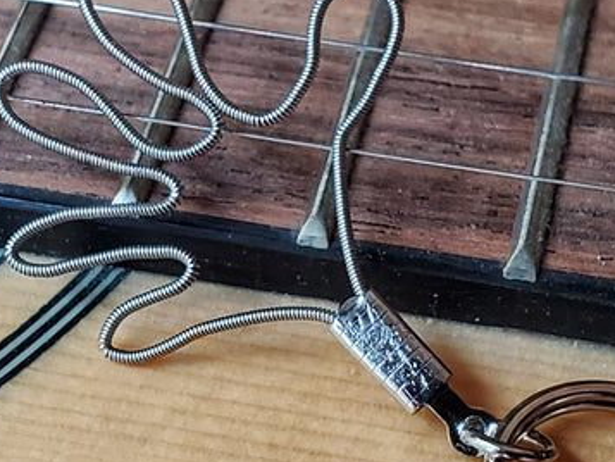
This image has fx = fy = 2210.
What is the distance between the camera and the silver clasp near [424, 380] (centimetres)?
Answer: Approximately 13.9 centimetres.
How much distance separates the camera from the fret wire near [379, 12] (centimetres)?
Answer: Approximately 15.7 centimetres.
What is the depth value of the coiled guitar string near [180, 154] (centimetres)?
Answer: Approximately 14.5 centimetres.
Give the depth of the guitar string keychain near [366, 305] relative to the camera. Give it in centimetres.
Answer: Approximately 14.0 centimetres.
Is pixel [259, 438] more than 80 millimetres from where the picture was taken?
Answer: Yep.
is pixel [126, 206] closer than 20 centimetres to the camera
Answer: Yep.
